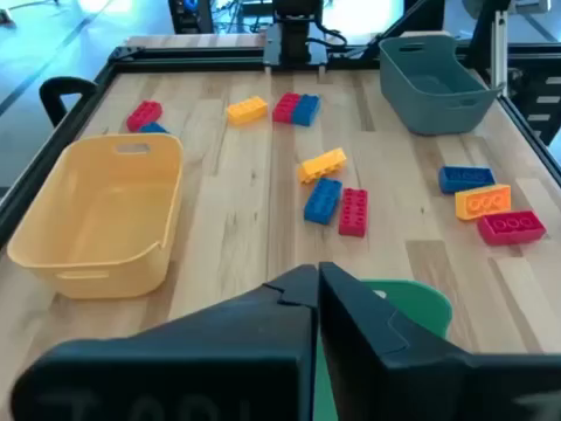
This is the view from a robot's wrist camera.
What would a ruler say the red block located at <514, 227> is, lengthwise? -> Roughly 0.073 m.
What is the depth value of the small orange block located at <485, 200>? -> Roughly 0.461 m.
